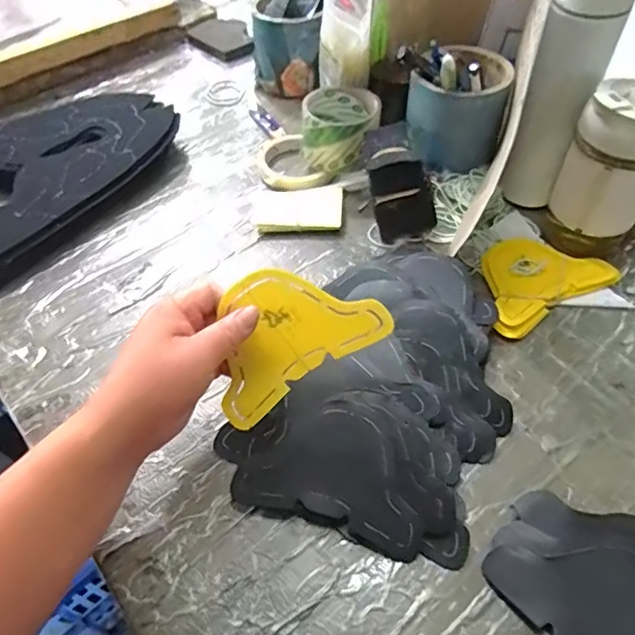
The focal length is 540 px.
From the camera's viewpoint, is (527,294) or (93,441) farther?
(527,294)

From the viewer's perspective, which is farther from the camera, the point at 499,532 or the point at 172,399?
the point at 499,532

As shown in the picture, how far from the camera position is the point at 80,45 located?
0.770 meters

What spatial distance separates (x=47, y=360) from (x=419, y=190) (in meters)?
0.375

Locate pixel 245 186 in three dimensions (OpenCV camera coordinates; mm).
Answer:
(-84, -153, 625)

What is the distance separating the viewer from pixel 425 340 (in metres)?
0.437

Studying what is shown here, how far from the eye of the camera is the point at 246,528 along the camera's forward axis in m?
0.378

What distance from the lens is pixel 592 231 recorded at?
1.640ft

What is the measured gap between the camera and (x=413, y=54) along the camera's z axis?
54.4cm

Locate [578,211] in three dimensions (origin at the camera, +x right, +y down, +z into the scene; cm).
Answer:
(23.9, -9.7, 49.0)

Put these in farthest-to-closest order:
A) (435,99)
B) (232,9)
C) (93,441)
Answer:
(232,9) → (435,99) → (93,441)

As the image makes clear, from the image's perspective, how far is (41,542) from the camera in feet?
0.988

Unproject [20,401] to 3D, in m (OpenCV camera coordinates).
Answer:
(-0.245, 0.070, 0.442)

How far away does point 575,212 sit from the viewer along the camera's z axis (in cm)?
49.4

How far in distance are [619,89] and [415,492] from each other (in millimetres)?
370

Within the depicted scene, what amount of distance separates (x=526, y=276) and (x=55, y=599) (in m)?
0.452

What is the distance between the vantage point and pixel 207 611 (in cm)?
34.4

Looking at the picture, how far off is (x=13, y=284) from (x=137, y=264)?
118 millimetres

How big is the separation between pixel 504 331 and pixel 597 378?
83 millimetres

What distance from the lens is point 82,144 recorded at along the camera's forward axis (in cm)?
62.3

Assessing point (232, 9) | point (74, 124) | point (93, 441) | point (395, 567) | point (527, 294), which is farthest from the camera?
point (232, 9)

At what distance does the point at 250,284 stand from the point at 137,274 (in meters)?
0.226

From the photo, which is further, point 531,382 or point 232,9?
point 232,9
